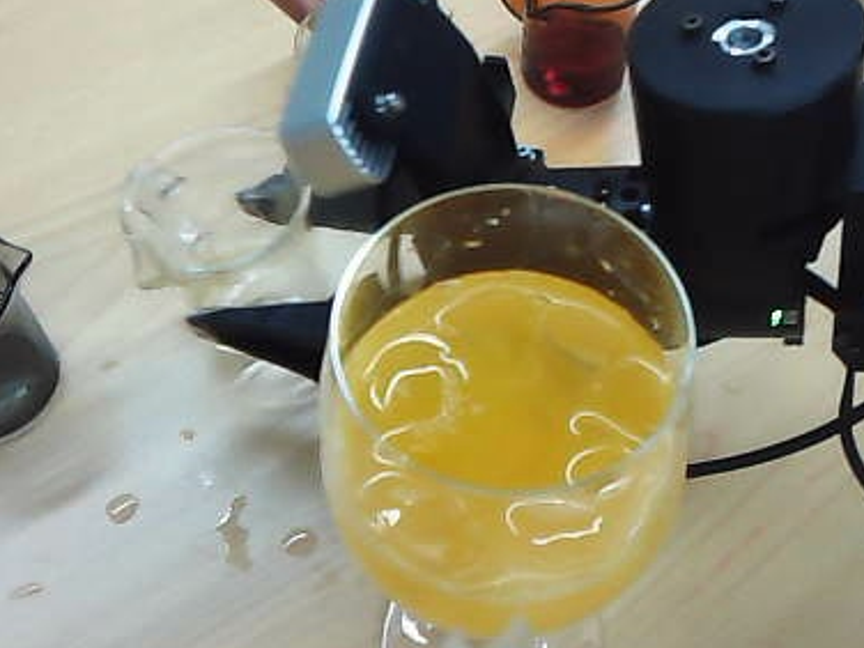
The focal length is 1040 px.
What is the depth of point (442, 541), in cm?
19.4
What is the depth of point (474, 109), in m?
0.313
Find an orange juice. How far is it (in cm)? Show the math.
Location: (504, 458)
Edge pixels: (325, 451), (683, 451)
Apparent span = 683 - 325 = 358 px
True span ~ 7.1 cm
Depth = focal length * true span / apparent span = 1040 * 7.1 / 358 = 20.6 cm
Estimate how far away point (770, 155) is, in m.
0.262
